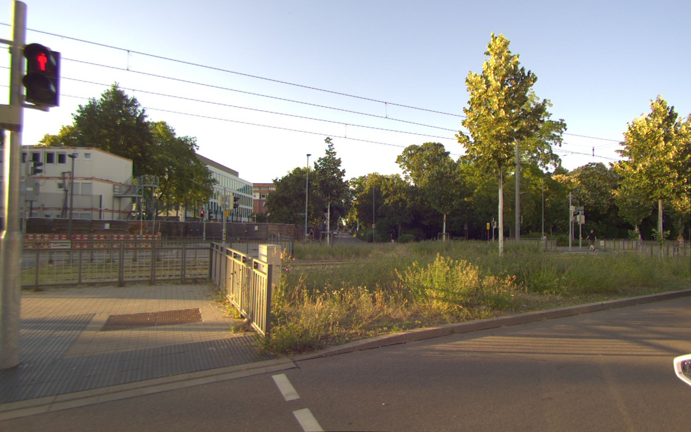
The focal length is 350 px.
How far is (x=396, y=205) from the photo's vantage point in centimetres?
6158

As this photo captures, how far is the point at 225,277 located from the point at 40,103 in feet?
12.2

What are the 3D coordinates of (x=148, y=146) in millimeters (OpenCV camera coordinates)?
(-28321, -9835, 50167)

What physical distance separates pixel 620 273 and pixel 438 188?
17.4 metres

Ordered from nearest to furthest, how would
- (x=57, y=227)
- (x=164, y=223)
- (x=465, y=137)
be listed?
(x=465, y=137) < (x=57, y=227) < (x=164, y=223)

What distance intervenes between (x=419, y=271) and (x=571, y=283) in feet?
13.2

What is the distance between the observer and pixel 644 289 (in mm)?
7983

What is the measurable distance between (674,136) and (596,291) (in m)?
9.39

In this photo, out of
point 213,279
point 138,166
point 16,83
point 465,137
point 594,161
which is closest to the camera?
point 16,83

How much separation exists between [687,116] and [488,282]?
41.3 ft

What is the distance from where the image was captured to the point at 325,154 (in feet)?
67.8

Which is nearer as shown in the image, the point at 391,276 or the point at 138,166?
the point at 391,276

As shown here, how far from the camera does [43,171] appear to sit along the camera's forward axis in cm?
3355

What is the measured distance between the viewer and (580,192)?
170ft

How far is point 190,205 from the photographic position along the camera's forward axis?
71.5m

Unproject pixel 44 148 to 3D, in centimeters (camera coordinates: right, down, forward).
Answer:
(-2882, -637, 3367)

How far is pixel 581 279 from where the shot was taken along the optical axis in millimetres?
7748

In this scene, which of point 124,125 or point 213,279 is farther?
point 124,125

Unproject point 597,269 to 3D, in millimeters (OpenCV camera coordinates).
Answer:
(5485, 1066, 7803)

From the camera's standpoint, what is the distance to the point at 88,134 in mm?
41488

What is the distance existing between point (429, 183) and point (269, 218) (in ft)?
79.4

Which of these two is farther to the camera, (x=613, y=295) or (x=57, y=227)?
(x=57, y=227)

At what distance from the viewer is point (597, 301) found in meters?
6.63
